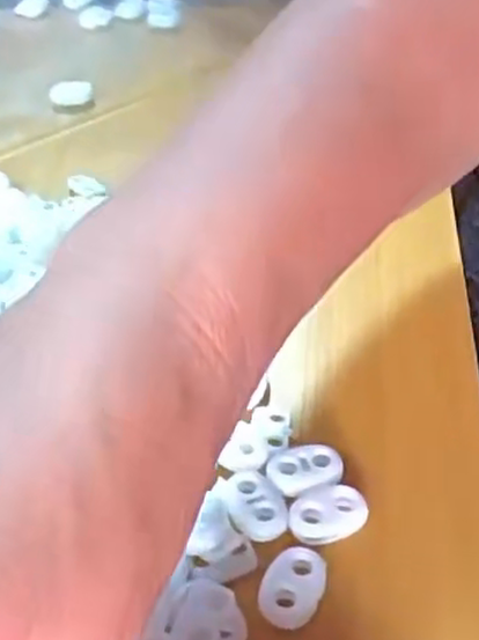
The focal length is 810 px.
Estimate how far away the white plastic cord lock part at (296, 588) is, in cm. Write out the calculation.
Edge pixels: (292, 547), (292, 630)
True size: about 2.2 cm
Apparent size = 630 - 547 = 83 px
Depth = focal length * true size / apparent size = 810 * 2.2 / 83 = 21.5 cm
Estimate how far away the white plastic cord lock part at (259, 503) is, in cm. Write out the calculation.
Edge pixels: (255, 471), (255, 542)
True size: about 2.0 cm
Apparent size = 542 - 471 = 71 px
Depth = focal length * true size / apparent size = 810 * 2.0 / 71 = 22.8 cm
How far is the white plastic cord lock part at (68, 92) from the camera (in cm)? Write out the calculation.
Edge pixels: (48, 95), (93, 92)
True size: about 2.4 cm
Apparent size = sqrt((93 - 48)^2 + (95 - 92)^2) = 45 px
Depth = focal length * true size / apparent size = 810 * 2.4 / 45 = 43.2 cm
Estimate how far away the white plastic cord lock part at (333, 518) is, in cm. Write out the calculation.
Edge pixels: (288, 514), (368, 514)
True size: about 2.2 cm
Apparent size = 368 - 288 = 80 px
Depth = focal length * true size / apparent size = 810 * 2.2 / 80 = 22.3 cm
